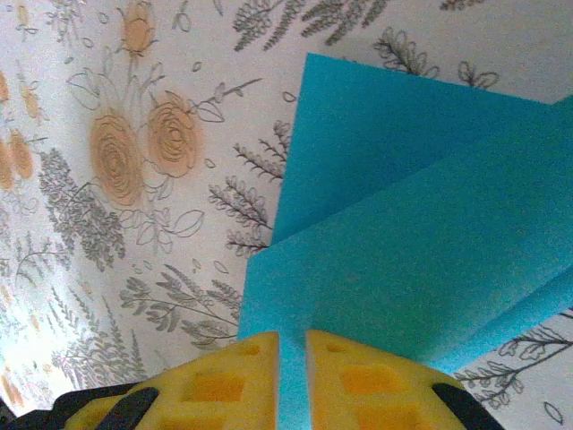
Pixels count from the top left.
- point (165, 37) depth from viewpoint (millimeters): 112
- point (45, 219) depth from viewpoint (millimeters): 211
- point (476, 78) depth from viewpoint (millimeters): 67
